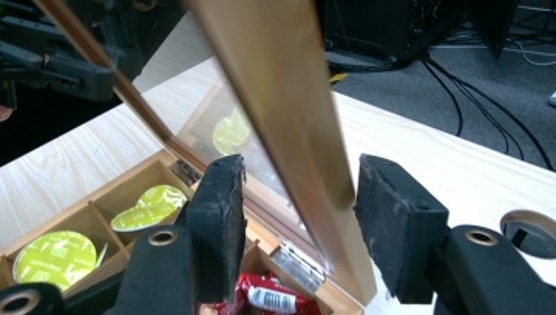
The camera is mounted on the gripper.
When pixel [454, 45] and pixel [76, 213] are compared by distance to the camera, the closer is pixel [76, 213].
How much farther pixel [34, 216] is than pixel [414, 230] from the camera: 0.308 m.
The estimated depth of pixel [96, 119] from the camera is 0.523 m.
